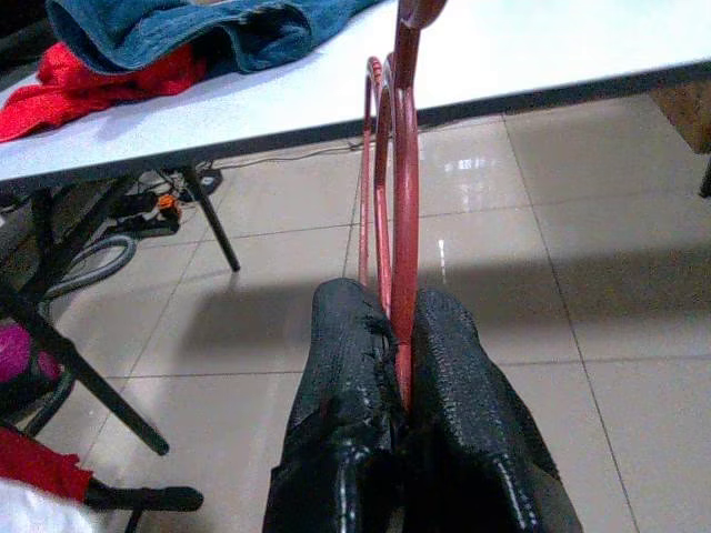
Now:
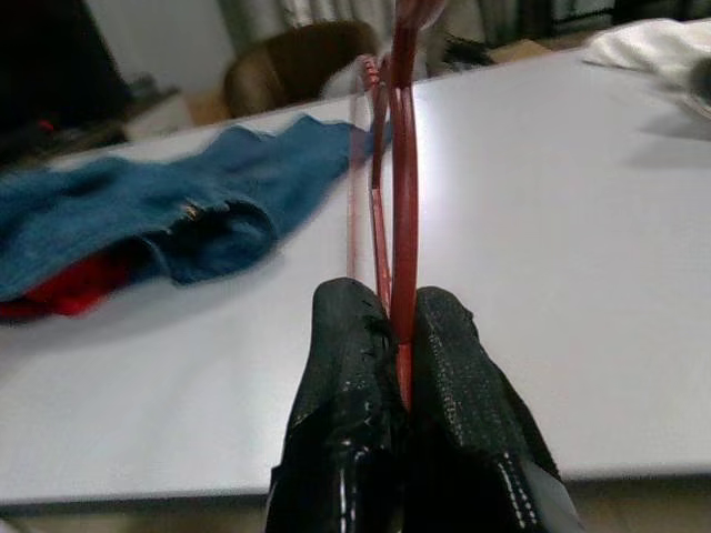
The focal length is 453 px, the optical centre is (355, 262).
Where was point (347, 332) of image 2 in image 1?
on the gripper
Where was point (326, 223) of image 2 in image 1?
[347, 32]
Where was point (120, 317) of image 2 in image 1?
[209, 87]
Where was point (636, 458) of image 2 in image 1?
[518, 87]
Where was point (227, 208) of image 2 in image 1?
[279, 7]
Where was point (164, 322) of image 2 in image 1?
[242, 84]
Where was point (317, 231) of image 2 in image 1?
[341, 36]
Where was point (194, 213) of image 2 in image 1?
[257, 8]
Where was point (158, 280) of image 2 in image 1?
[230, 69]
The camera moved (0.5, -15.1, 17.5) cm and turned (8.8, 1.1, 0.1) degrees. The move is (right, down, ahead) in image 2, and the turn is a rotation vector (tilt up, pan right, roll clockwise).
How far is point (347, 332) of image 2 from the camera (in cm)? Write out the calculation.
In image 1: it moves with the camera, so can't triangulate
Estimated depth ≈ 6.9 cm
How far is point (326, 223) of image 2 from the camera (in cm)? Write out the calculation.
In image 1: (347, 32)
Lens distortion: small
With the camera's turn undone = (347, 32) rotated by (-8.8, -1.1, -0.1) degrees = (339, 114)
Shift in y = 114 − 223 = -109 px
Pixels from centre = 114 − 262 = -148 px
Depth = (focal length × move down − pixels from centre × move ahead) / shift = (453 × (-15.1) − (-148) × 17.5) / (-109) = (-6840.3 − (-2590)) / (-109) = -4250.3 / (-109) = 39.0 cm
